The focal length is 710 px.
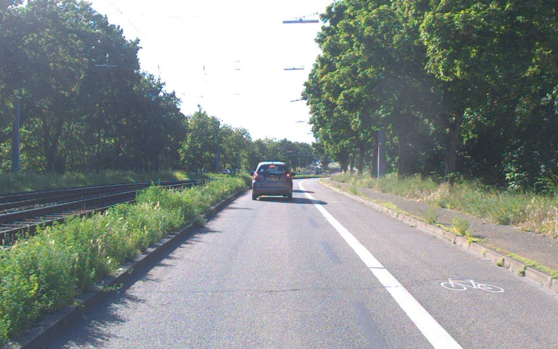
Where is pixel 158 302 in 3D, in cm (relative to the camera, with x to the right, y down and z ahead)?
(-130, 131, 768)

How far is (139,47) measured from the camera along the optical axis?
68692 millimetres

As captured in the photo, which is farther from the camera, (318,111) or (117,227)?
(318,111)

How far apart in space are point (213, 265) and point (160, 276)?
49.5 inches

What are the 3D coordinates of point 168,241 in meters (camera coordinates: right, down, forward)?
(-1.90, 1.10, 12.16)

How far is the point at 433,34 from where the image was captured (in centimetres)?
1528

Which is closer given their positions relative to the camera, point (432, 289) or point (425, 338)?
point (425, 338)

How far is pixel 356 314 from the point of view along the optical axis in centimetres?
714

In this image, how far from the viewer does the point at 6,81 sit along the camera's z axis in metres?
40.5

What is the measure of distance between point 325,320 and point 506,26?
461 inches

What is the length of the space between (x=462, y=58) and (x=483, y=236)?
3.68 meters

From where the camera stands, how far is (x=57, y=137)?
70341 millimetres

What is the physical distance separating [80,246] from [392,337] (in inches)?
142

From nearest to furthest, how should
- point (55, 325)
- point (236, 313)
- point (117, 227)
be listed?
point (55, 325)
point (236, 313)
point (117, 227)

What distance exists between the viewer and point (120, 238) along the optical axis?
1001 cm

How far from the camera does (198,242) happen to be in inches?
525

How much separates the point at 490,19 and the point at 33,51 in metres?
32.0

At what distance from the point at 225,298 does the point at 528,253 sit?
5.88 meters

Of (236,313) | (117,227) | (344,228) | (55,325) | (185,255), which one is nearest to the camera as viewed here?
(55,325)

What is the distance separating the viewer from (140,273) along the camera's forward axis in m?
9.52

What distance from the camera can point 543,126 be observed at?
98.6 feet

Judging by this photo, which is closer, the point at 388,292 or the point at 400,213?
the point at 388,292

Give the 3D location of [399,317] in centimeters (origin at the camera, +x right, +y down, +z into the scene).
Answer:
(122, 137, 711)
